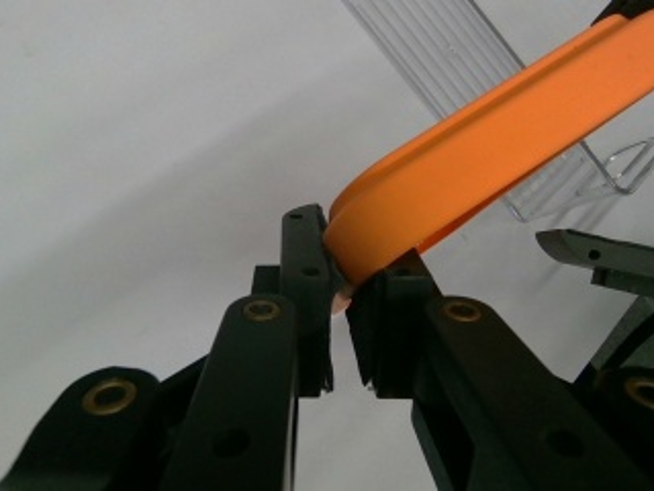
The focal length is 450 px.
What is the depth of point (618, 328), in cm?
32.2
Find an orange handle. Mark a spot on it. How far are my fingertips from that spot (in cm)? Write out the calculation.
Where the fingertips would meet: pixel (348, 253), depth ≈ 11.2 cm
Orange handle: pixel (436, 181), depth ≈ 8.4 cm
Ahead = object depth - fingertip depth = 8.4 - 11.2 = -2.8 cm
Right of the fingertips ≈ 1.4 cm
Down from the fingertips ≈ -1.4 cm
Straight-line distance = √(ahead² + right² + down²) = √((-2.8)² + 1.4² + (-1.4)²) = 3.4 cm
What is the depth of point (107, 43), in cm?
24.8
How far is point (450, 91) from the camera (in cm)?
30.8
